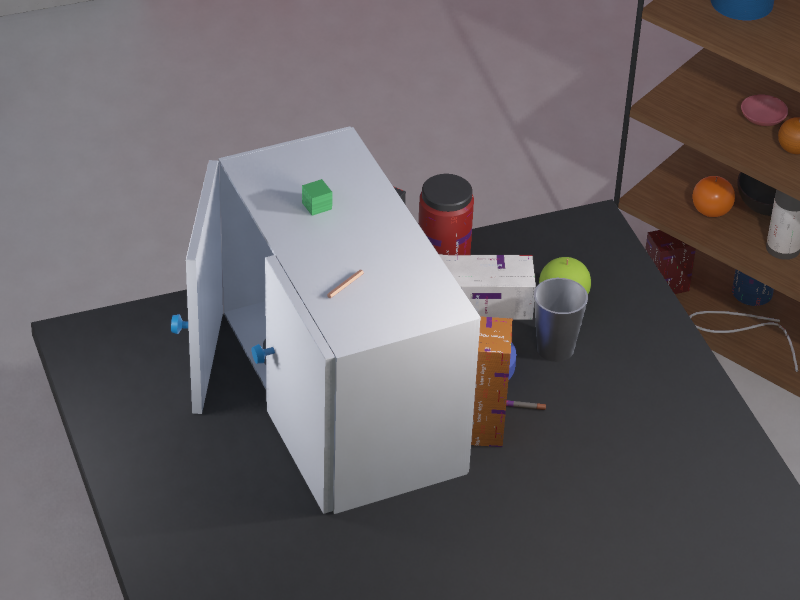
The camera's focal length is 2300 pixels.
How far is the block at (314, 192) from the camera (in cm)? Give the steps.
True span: about 4.3 cm
Endpoints: (311, 182), (321, 211)
Apparent span = sqrt((321 - 311)^2 + (211 - 182)^2) = 31 px
Depth = focal length * true span / apparent span = 2300 * 4.3 / 31 = 319.0 cm
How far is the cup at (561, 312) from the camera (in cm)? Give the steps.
True span: about 12.3 cm
Endpoints: (561, 278), (561, 361)
Apparent span = 361 - 278 = 83 px
Depth = focal length * true span / apparent span = 2300 * 12.3 / 83 = 340.8 cm
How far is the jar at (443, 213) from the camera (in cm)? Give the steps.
True span: about 8.0 cm
Endpoints: (419, 213), (472, 215)
Apparent span = sqrt((472 - 419)^2 + (215 - 213)^2) = 53 px
Depth = focal length * true span / apparent span = 2300 * 8.0 / 53 = 347.2 cm
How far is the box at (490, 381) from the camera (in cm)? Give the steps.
True span: about 4.3 cm
Endpoints: (476, 380), (507, 383)
Apparent span = sqrt((507 - 476)^2 + (383 - 380)^2) = 31 px
Depth = focal length * true span / apparent span = 2300 * 4.3 / 31 = 319.0 cm
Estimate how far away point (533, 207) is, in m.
4.863
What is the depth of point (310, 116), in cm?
507.1
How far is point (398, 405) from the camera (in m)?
3.079
